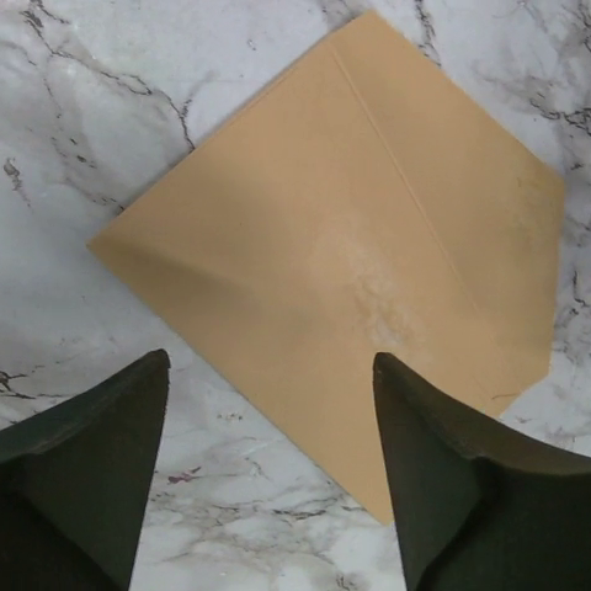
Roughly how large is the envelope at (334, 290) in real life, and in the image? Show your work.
Physical span ≈ 16.1 cm
Endpoints: (240, 390), (494, 120)
Span in the image = √((494 - 240)² + (390 - 120)²) = 371 px
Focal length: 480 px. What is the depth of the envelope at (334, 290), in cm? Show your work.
Depth = focal length × physical span / span in the image = 480 × 16.1 / 371 = 20.8 cm
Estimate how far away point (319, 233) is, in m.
0.195
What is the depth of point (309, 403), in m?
0.224
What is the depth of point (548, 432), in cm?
30.9
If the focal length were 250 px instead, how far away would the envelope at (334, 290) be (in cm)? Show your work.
Depth = focal length × physical span / span in the image = 250 × 16.1 / 371 = 10.8 cm
